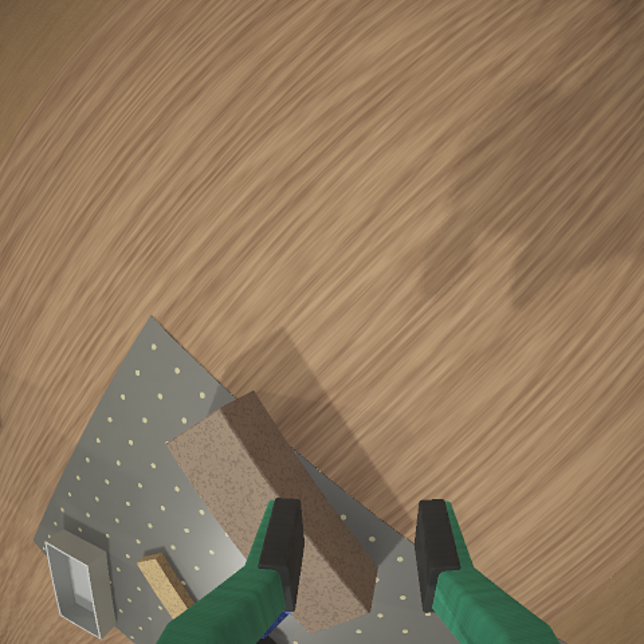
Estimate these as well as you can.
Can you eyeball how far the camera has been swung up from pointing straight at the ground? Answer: Approx. 13°.
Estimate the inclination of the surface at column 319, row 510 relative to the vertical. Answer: Approx. 0°.
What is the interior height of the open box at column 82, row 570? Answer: Approx. 2.3cm.
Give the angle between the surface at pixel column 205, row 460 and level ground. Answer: Approx. 0°.
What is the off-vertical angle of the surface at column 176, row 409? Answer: Approx. 90°.
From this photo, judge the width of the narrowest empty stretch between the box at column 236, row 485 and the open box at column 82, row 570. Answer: Approx. 16.0cm.
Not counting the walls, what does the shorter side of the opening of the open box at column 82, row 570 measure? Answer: Approx. 4.6cm.
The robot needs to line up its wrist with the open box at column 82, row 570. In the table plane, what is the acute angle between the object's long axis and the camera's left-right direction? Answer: Approx. 81°.
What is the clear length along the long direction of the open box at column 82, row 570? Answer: Approx. 8.5cm.
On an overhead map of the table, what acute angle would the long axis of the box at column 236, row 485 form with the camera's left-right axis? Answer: Approx. 57°.
